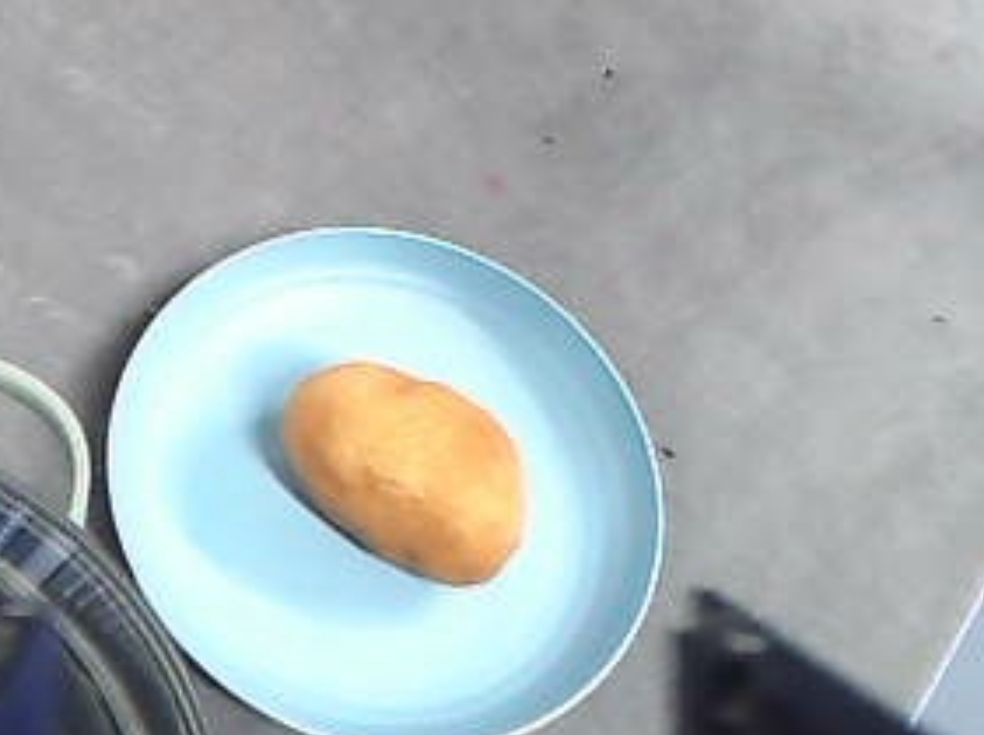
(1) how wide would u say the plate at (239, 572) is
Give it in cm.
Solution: 20.0 centimetres
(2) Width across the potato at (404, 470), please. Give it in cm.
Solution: 6.2 centimetres
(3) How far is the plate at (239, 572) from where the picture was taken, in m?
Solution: 0.542 metres
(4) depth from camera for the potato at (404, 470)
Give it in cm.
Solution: 52.2 centimetres
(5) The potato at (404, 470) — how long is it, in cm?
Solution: 9.1 centimetres
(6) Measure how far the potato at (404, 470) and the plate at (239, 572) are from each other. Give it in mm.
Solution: 69 millimetres
